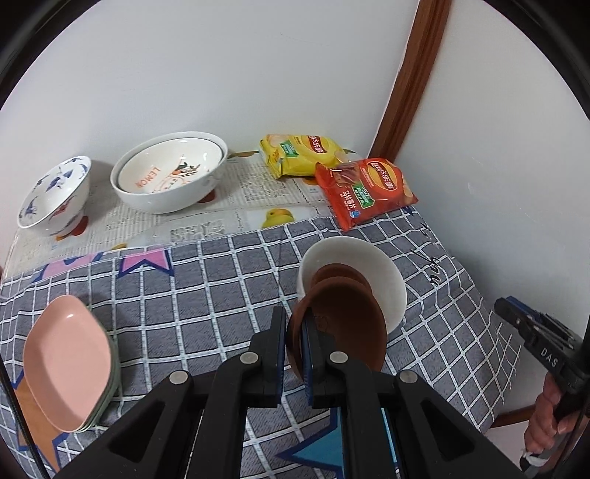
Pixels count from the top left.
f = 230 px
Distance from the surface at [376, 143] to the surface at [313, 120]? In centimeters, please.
22.3cm
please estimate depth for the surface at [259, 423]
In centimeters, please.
17.3cm
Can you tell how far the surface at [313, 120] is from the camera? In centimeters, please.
45.2cm
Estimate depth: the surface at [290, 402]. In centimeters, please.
19.1cm
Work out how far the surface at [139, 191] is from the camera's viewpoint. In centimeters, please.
30.5cm
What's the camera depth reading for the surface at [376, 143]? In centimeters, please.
56.2cm
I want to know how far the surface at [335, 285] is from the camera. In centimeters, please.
12.1cm
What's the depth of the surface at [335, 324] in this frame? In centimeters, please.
13.5cm
